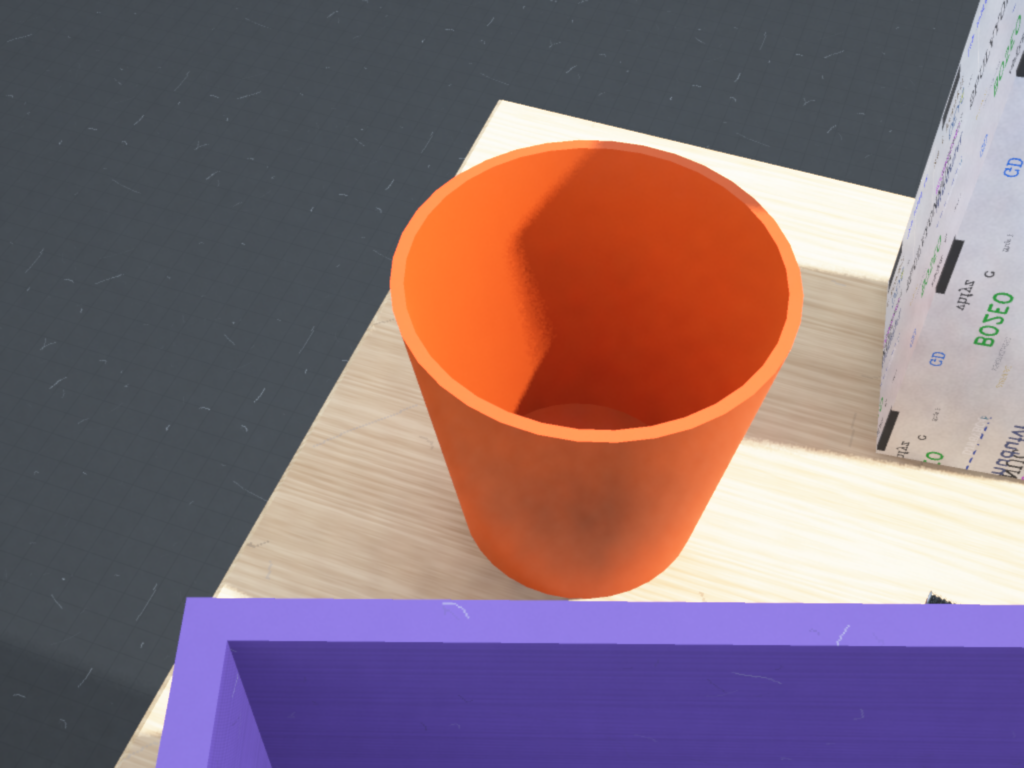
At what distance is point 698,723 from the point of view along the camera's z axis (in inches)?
10.79

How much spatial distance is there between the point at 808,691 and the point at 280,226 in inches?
43.16

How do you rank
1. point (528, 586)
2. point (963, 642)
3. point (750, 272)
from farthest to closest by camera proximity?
point (528, 586)
point (750, 272)
point (963, 642)

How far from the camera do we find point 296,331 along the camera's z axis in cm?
121.2

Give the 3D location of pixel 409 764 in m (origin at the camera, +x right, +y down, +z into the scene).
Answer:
(-0.023, 0.084, 0.292)

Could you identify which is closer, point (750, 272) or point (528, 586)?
point (750, 272)

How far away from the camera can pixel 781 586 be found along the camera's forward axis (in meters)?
0.34

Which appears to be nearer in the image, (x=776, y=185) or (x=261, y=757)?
(x=261, y=757)

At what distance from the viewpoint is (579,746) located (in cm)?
28.4

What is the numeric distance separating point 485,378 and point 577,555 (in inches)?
2.37

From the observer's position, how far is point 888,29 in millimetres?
1498

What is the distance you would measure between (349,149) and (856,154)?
1.724 ft

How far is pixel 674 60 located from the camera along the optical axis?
1.46 metres

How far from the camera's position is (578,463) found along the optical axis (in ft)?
0.89

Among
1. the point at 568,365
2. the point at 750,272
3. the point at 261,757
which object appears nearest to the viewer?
the point at 261,757

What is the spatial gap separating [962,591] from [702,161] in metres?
0.17

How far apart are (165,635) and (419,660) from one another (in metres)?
0.82

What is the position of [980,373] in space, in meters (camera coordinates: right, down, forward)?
(0.118, -0.003, 0.332)

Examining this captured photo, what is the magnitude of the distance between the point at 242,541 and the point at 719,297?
809mm

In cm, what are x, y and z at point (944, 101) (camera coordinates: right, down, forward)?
(46.5, -30.4, 141.9)

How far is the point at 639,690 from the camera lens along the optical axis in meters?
0.26

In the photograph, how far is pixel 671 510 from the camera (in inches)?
11.85
